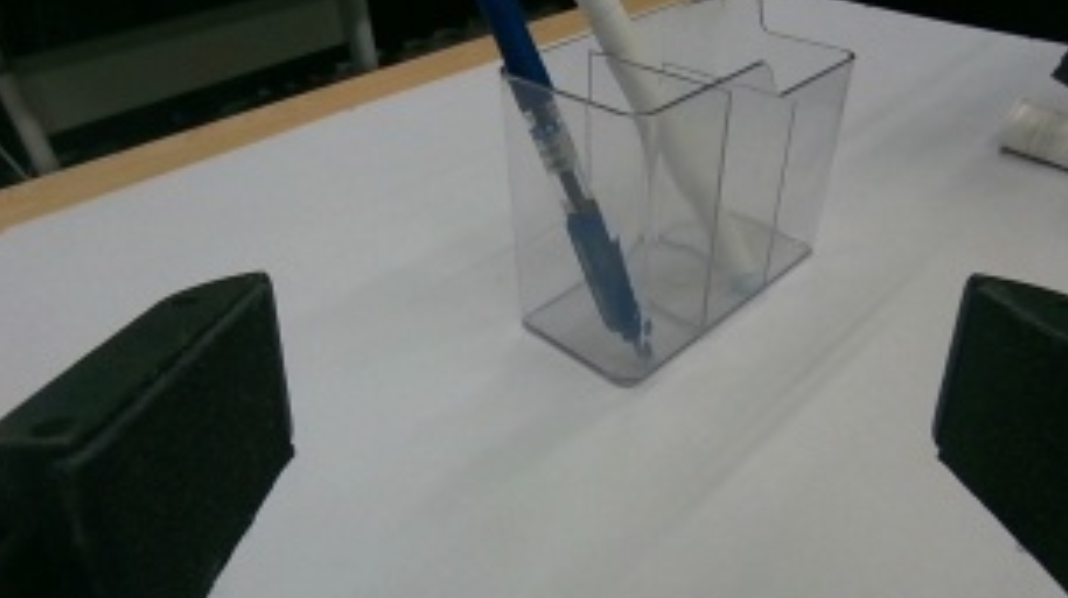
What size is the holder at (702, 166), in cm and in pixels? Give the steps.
Physical size ≈ 12.6 cm
Edges: (671, 9), (699, 336)
Size in the image = √((699 − 671)² + (336 − 9)²) = 328 px
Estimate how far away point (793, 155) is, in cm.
27.9
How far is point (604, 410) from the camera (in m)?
0.265
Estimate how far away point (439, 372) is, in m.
0.285
